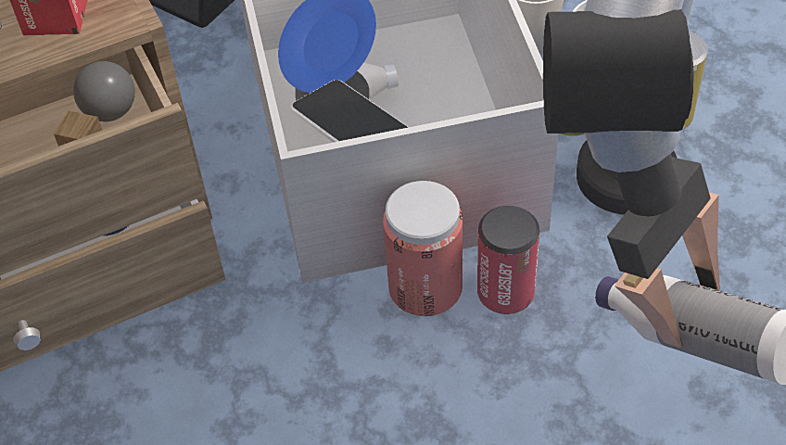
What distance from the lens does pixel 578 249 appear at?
145.6 centimetres

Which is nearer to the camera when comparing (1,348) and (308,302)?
(1,348)

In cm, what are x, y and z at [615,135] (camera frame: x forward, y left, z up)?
(93.1, -16.8, 6.5)

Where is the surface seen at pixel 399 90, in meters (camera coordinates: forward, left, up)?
(1.624, -0.009, 0.173)

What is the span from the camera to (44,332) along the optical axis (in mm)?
1353

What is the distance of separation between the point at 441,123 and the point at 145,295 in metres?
0.388

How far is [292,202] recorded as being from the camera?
4.355ft

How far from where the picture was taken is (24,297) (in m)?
1.298

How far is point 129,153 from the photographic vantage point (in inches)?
47.99

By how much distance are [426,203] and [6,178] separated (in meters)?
0.428

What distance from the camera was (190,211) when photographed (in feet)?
4.344

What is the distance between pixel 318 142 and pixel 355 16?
0.165m

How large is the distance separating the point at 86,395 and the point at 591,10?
742 millimetres

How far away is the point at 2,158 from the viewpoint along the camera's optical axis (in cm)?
135.8

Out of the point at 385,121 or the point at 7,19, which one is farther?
the point at 385,121

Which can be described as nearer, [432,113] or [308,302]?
[308,302]

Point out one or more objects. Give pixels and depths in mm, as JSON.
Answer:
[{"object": "bottle", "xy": [713, 326], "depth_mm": 1051}, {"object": "phone", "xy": [343, 113], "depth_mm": 1461}]

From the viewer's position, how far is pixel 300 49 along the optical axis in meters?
1.584
